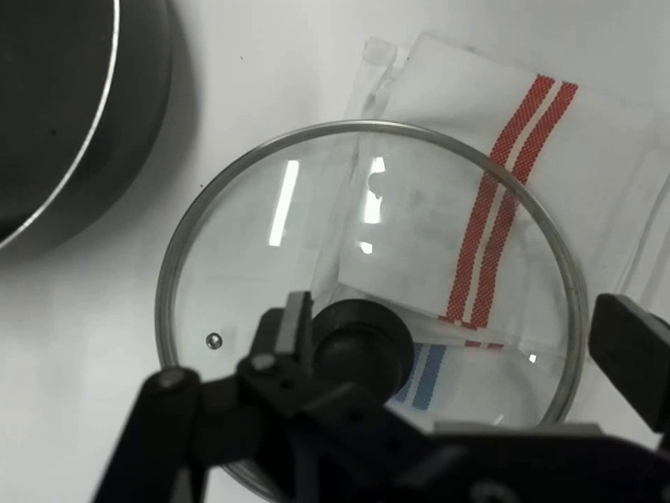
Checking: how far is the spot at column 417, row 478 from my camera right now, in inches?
3.0 inches.

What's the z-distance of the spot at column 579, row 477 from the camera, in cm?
8.5 centimetres.

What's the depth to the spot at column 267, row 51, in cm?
31.1 centimetres.

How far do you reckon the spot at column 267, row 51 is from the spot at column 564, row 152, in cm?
18.2 centimetres.

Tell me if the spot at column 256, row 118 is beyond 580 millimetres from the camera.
No.

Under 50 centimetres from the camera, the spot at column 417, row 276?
Yes.

